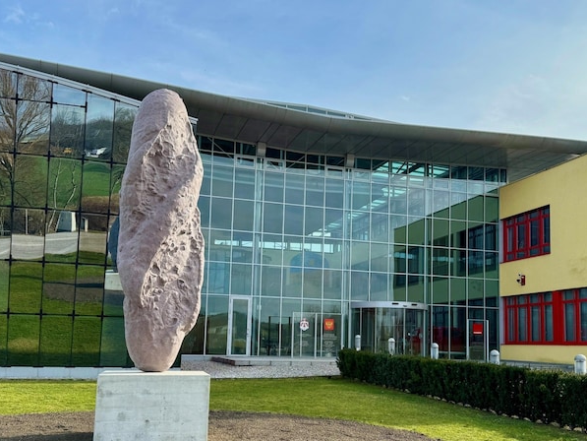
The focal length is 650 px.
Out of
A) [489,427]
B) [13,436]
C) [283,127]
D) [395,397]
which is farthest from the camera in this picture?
[283,127]

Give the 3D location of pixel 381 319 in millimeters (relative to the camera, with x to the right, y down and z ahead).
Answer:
(3773, 4224, 27994)

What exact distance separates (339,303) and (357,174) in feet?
19.3

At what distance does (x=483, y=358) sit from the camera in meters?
30.2

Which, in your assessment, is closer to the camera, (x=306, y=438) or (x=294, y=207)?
(x=306, y=438)

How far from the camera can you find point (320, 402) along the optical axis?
1394cm

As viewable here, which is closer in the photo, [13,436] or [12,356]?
[13,436]

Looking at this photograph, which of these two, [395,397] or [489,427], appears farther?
[395,397]

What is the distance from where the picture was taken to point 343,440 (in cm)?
888

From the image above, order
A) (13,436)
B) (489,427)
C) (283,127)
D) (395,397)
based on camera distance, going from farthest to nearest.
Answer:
(283,127), (395,397), (489,427), (13,436)

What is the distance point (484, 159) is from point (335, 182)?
699cm

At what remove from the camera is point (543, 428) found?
1177 cm

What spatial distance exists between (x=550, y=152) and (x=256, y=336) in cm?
1492

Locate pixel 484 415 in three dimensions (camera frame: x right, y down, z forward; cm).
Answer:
(381, 390, 1320)

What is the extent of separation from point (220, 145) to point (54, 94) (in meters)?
10.3

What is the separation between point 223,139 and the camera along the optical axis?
2747 centimetres

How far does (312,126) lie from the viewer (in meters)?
25.9

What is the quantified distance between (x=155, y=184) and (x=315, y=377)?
14.0 metres

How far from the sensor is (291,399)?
47.0ft

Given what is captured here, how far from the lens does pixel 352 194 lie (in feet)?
96.5

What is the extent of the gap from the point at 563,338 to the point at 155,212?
21.6 meters

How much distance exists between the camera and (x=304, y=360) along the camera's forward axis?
87.9ft

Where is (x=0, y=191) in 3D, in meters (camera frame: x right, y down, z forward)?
(-7.98, -0.79, 17.36)
